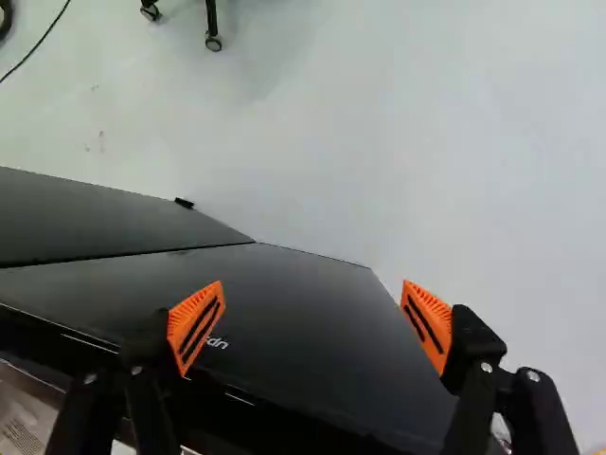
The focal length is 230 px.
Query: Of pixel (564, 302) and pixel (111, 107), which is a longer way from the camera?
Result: pixel (111, 107)
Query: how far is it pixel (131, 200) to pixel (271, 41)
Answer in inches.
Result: 33.3
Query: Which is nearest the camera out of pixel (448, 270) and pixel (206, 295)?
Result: pixel (206, 295)
